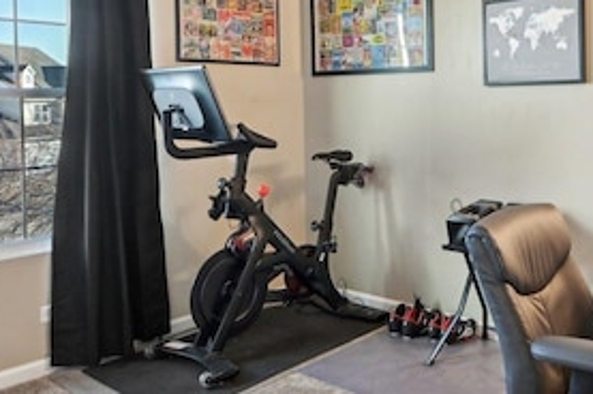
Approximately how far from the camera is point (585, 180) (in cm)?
310

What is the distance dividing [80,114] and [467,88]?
2.02 m

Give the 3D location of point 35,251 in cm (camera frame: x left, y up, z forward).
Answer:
(126, -25, 352)

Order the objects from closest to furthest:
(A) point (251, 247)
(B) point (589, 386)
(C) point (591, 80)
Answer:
(B) point (589, 386) → (C) point (591, 80) → (A) point (251, 247)

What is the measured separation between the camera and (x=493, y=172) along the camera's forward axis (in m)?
3.50

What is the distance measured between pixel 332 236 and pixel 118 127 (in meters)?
1.61

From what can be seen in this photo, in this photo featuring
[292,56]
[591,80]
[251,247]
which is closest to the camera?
[591,80]

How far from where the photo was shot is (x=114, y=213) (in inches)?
139

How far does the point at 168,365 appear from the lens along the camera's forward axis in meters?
3.55

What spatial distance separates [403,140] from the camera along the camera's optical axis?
3.93 metres

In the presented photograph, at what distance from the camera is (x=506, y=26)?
3.29 meters

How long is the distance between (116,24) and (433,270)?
7.30 ft

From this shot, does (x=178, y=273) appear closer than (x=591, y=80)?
No

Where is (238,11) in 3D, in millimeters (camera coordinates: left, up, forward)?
(348, 1165, 4095)

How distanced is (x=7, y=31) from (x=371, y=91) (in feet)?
6.53

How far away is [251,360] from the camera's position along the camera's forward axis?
3.53 metres

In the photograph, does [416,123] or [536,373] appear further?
[416,123]

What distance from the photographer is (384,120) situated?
4013 mm

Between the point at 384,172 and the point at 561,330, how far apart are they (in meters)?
2.31

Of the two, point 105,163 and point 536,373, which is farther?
point 105,163

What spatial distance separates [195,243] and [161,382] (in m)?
0.95

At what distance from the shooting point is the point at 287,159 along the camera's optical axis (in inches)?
177

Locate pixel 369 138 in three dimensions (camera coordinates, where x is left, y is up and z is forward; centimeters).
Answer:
(-47, 38, 412)
